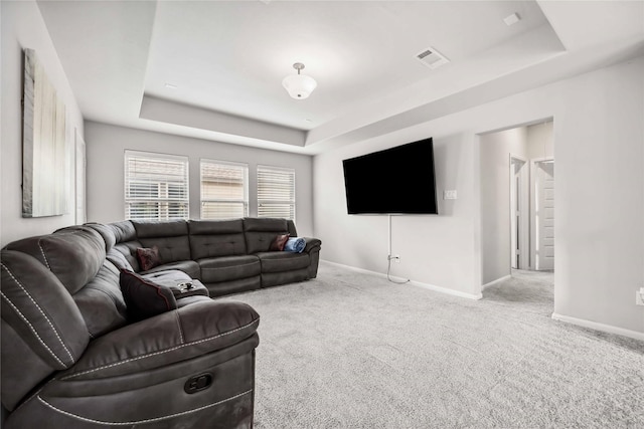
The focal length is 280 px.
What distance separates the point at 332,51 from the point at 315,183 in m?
3.61

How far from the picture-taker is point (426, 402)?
1601 mm

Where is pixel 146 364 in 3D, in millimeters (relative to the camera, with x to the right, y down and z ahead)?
(-672, 574, 1078)

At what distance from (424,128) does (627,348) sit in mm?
3107

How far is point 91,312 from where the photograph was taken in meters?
1.14

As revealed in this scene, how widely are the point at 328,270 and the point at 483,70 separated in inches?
150

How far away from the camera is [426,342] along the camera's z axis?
2330 millimetres

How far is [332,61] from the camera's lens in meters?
3.05

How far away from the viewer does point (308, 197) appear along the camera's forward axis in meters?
6.38

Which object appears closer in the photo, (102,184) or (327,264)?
(102,184)

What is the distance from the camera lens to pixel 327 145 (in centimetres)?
542

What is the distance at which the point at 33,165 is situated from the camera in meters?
1.55

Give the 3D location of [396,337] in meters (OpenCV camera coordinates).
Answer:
(0.65, 1.06, 2.43)

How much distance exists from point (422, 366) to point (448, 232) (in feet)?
7.42

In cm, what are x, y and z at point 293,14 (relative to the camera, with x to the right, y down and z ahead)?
(-24, -164, 231)

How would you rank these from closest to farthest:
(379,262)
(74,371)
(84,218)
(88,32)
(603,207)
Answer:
(74,371) → (88,32) → (603,207) → (84,218) → (379,262)

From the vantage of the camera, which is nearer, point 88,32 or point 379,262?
point 88,32

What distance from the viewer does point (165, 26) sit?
96.0 inches

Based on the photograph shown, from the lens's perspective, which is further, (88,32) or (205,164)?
(205,164)

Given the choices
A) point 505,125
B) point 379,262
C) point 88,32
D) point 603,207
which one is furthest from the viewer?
point 379,262

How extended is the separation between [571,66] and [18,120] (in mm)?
4039

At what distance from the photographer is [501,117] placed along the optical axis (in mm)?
3260

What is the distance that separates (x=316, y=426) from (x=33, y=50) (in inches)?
102
